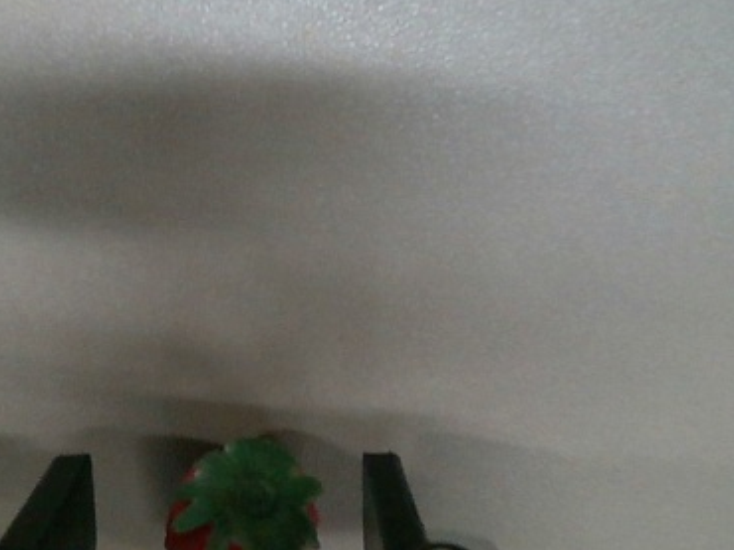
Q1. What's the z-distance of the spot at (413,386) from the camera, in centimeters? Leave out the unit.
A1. 17

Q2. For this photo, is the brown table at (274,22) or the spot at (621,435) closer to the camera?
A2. brown table at (274,22)

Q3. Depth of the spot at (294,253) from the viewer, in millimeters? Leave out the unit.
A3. 160

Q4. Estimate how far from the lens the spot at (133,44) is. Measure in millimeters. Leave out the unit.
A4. 144

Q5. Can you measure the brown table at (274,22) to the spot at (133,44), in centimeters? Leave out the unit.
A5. 3

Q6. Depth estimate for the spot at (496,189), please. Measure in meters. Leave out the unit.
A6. 0.16

